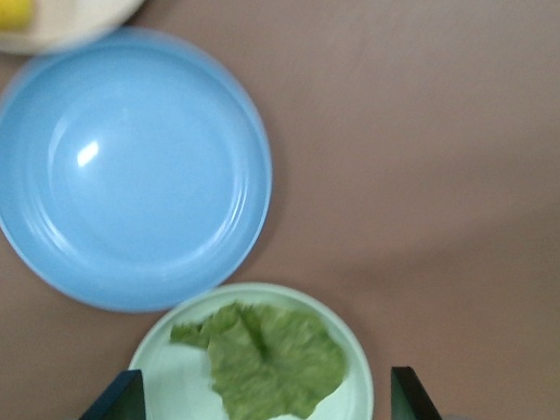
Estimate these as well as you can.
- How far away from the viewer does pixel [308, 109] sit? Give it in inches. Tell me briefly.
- Pixel [308, 109] has a depth from the camera of 12.2 in.
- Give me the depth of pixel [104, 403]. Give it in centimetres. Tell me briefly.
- The camera is separated from pixel [104, 403] by 12.4 cm.
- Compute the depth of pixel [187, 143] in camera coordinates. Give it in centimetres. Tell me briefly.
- The distance between the lens and pixel [187, 143] is 30.9 cm.
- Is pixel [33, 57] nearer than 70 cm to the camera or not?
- Yep.
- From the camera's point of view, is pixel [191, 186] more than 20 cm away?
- Yep.
